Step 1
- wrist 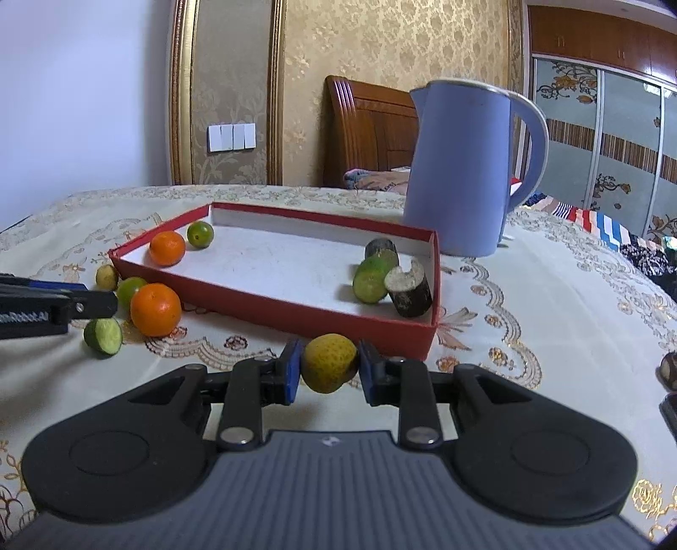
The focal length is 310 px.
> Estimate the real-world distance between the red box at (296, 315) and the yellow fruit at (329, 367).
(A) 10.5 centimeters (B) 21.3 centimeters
A
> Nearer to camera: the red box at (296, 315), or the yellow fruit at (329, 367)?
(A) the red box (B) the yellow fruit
B
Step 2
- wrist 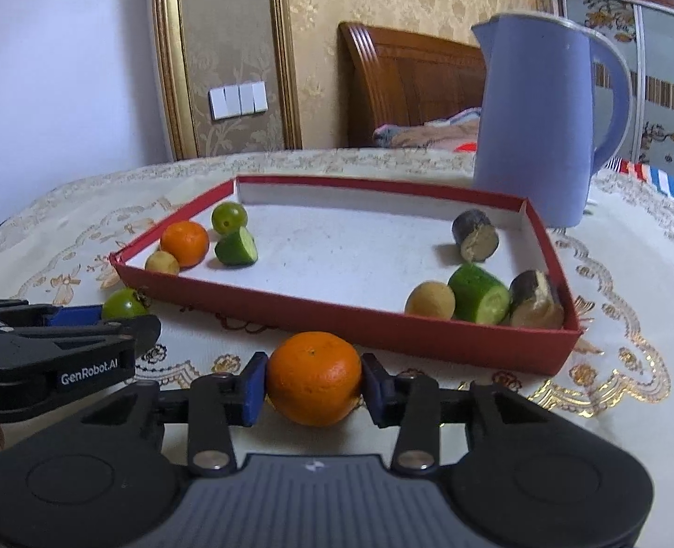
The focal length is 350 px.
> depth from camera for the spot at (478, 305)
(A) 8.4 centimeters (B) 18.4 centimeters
B
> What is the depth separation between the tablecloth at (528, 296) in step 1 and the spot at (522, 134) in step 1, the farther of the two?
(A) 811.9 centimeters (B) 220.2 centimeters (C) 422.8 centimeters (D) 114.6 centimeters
B
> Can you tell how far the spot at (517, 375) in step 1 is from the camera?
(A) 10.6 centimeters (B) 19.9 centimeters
B
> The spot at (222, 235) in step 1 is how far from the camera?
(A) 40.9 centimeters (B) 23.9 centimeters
A
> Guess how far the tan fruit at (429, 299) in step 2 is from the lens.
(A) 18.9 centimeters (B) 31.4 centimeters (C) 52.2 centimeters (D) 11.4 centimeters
A
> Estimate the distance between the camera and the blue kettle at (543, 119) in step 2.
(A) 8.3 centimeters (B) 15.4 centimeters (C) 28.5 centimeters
C
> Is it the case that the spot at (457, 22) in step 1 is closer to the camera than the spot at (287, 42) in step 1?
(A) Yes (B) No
B
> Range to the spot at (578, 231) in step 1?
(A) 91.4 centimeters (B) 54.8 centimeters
B
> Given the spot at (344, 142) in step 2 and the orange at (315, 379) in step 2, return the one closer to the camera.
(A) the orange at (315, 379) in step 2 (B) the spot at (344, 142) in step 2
A
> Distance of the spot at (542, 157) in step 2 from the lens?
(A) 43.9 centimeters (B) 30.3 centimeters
B
